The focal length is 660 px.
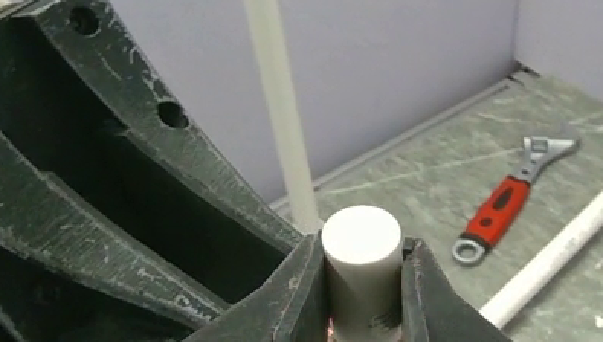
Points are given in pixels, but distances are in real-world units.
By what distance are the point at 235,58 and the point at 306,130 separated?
0.14 meters

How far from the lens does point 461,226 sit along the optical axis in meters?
0.70

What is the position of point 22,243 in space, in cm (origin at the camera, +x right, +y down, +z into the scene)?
(-6.1, 1.6, 15.6)

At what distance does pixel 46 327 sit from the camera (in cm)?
18.1

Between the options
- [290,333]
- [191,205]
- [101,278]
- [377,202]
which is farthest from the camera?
[377,202]

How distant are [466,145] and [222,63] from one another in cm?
31.1

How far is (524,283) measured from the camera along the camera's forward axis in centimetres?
59.4

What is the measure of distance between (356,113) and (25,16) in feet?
2.21

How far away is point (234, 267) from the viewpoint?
0.18 metres

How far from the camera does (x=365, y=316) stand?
0.14 metres

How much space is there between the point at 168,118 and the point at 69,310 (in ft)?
0.18

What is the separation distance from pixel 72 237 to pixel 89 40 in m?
0.05

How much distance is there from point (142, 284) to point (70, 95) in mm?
56

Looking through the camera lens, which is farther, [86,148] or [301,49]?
[301,49]

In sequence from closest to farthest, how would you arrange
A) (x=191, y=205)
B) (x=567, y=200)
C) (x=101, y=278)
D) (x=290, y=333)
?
(x=290, y=333), (x=101, y=278), (x=191, y=205), (x=567, y=200)

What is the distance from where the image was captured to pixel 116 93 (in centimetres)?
17.9

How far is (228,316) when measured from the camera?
0.10 metres

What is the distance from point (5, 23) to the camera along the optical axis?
0.576 feet

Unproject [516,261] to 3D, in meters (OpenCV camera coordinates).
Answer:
(0.217, 0.092, 0.647)

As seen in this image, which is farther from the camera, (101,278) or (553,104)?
(553,104)

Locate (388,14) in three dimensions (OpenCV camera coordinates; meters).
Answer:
(0.104, -0.186, 0.778)

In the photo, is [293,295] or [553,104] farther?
[553,104]

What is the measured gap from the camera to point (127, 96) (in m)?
0.18
